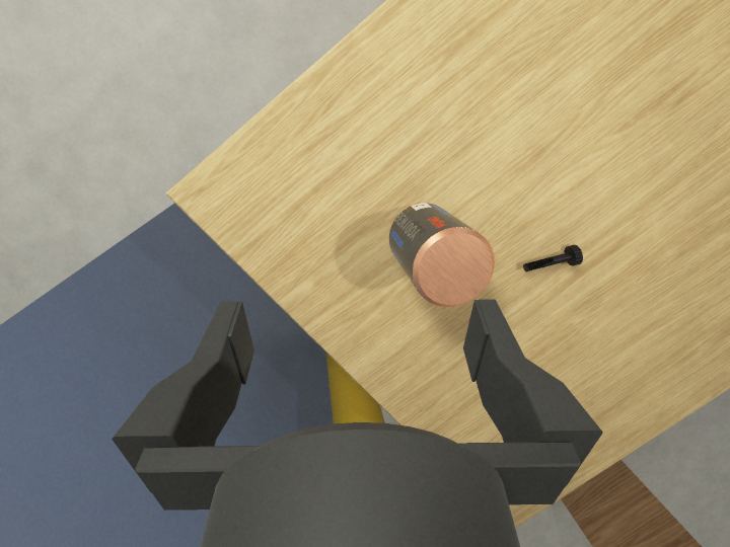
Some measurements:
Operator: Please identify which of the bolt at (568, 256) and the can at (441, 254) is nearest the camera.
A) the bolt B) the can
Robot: B
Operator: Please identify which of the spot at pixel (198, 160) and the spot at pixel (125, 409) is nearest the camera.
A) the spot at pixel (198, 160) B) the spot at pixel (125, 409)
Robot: B
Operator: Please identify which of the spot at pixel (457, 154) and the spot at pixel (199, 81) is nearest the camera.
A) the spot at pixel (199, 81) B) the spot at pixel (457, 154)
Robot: B
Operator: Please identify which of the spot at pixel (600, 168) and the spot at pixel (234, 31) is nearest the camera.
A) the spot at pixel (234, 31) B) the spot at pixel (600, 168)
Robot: B
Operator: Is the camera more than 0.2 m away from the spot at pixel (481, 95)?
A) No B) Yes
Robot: B
